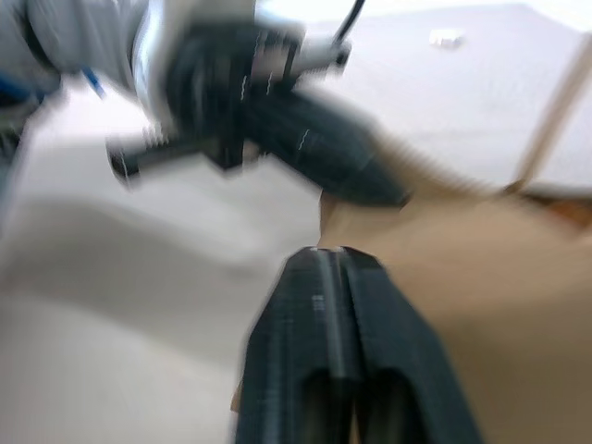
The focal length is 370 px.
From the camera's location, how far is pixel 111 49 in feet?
0.537

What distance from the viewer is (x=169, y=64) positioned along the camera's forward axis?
0.429 ft

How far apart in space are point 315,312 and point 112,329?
0.189m

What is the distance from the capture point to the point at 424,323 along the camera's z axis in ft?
0.209

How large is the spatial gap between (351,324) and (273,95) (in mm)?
101

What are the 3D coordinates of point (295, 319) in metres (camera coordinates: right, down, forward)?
(0.001, 0.016, 0.061)

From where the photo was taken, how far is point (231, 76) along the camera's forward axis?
0.422 feet

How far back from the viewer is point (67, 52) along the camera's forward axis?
0.578ft

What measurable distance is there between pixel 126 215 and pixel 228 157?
15.9 centimetres

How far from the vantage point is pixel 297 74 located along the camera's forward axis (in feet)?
0.479

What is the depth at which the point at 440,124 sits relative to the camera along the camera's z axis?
0.364 metres

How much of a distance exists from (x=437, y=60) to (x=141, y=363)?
1.600 feet

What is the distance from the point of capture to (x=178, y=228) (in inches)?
10.18

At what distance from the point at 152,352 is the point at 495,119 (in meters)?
0.374

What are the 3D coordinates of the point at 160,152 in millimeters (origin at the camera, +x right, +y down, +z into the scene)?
(-51, -27, 142)

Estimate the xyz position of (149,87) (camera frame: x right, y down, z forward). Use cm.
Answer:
(-5.5, -5.2, 14.1)

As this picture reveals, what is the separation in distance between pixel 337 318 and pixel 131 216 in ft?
0.797

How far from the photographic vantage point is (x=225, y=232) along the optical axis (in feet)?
0.827
